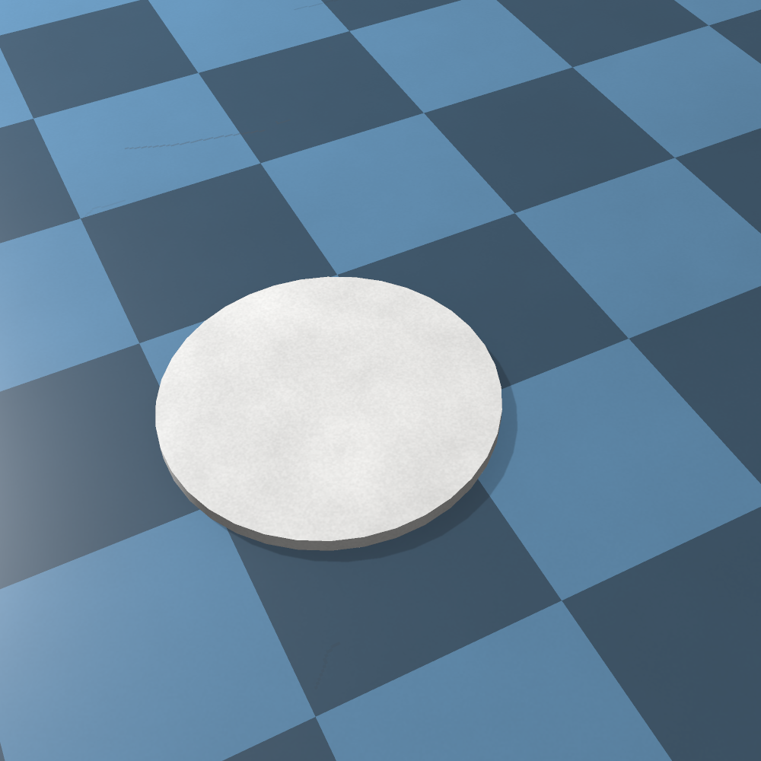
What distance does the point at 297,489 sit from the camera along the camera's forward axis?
24.8 cm

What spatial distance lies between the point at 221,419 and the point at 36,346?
62mm

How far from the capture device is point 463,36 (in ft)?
1.269

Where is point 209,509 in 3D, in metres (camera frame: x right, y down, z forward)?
(-0.040, 0.030, 0.245)

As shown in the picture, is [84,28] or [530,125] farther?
[84,28]

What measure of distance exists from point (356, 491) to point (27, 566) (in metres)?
0.077

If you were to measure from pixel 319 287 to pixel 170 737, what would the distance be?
13.0cm

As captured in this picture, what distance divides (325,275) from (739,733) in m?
0.162

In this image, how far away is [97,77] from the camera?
1.227 ft

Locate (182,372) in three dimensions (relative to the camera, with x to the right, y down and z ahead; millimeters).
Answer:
(-51, -2, 274)

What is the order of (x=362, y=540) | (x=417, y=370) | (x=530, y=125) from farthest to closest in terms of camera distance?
(x=530, y=125) → (x=417, y=370) → (x=362, y=540)

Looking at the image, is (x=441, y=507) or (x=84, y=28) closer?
(x=441, y=507)

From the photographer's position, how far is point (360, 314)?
0.286m

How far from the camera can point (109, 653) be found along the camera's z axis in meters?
0.226

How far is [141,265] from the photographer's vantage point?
1.009 ft

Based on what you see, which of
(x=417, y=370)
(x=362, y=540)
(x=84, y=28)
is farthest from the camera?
(x=84, y=28)

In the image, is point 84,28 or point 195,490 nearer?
point 195,490

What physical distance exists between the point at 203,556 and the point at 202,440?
0.101ft

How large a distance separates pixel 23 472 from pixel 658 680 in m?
0.156

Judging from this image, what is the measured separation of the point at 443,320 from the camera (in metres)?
0.284

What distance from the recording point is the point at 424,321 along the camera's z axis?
28.4 cm

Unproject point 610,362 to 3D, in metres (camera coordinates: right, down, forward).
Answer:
(0.061, -0.005, 0.278)

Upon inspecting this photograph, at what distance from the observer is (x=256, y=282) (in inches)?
11.88
